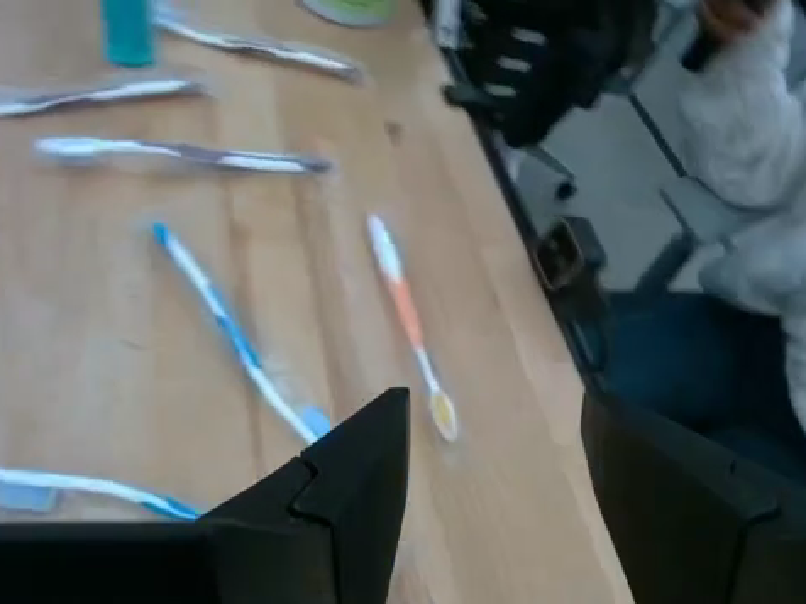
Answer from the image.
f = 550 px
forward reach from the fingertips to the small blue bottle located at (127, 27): 33.7 centimeters
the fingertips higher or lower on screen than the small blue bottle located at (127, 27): lower
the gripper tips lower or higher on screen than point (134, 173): lower
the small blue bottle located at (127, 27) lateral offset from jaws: left by 23.7 centimeters
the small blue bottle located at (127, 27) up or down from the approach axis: up
